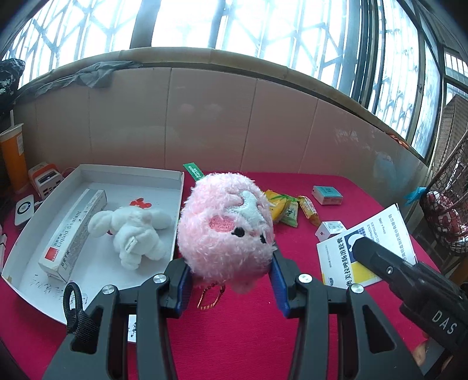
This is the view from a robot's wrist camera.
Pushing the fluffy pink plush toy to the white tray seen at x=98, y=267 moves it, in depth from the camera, farther
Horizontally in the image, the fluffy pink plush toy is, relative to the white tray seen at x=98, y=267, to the right.
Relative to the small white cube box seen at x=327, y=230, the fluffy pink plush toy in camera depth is closer.
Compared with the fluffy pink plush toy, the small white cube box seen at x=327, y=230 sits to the right in the photo.
